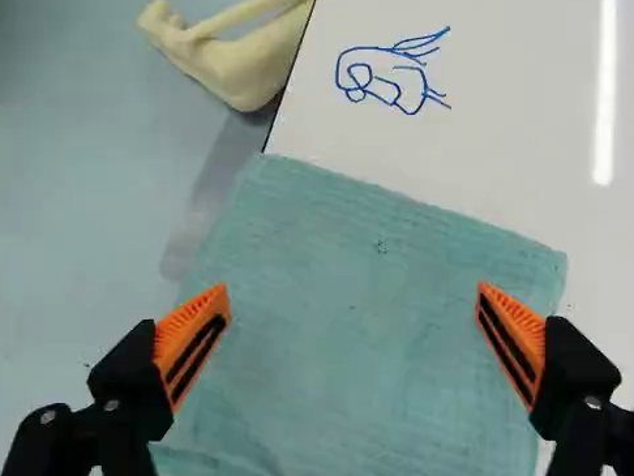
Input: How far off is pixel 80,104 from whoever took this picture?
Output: About 136.0 centimetres
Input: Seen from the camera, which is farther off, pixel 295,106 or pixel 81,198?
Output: Pixel 81,198
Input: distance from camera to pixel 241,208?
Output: About 22.4 centimetres
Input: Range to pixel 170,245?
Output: About 111.6 centimetres
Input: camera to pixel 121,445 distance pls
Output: About 10.2 centimetres
